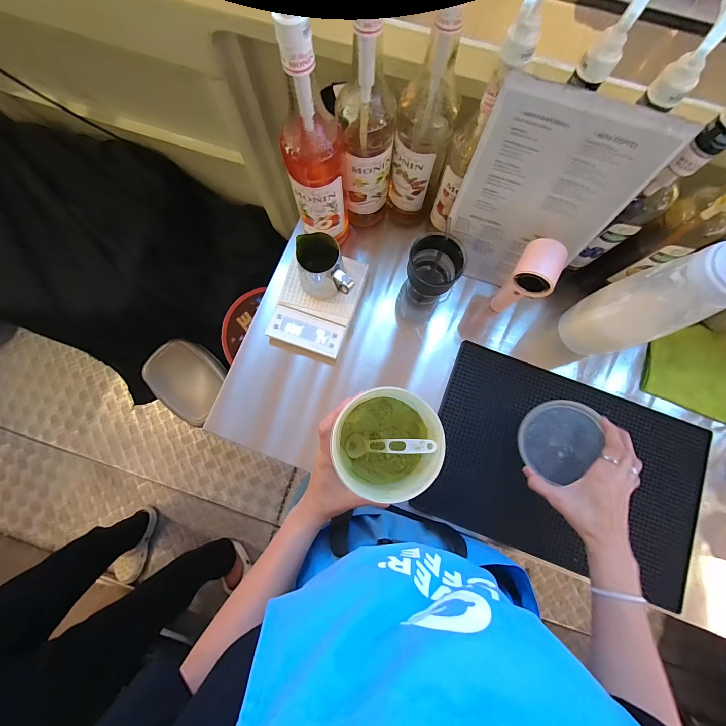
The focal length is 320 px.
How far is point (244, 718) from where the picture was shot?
168 mm

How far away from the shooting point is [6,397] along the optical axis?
4.076ft

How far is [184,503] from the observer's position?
1244 millimetres

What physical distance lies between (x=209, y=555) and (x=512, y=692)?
3.994 feet

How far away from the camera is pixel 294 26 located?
283 millimetres

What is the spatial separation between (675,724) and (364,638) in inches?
13.99

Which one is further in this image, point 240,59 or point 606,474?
point 240,59

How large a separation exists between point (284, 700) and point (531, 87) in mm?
544

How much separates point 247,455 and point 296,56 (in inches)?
49.18

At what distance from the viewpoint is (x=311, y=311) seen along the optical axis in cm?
55.4

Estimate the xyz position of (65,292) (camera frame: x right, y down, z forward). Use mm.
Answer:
(-794, -187, 849)

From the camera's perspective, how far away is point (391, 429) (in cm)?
47.1

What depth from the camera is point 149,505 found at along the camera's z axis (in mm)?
1239

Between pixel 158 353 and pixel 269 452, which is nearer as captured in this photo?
pixel 158 353

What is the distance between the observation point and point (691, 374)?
559 mm

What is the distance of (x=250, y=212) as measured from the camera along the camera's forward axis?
101.3 cm

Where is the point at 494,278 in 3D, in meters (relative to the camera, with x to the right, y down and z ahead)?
(0.235, -0.151, 0.571)

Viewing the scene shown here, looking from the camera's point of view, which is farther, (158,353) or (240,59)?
(158,353)

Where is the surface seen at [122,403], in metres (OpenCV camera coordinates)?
(-0.968, 0.164, 1.285)

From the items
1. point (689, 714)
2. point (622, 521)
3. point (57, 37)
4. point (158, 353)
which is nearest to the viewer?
point (622, 521)

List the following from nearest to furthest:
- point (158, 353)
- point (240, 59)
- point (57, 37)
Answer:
point (240, 59) → point (57, 37) → point (158, 353)

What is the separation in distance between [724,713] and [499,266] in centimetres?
182.8

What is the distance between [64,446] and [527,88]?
1721mm
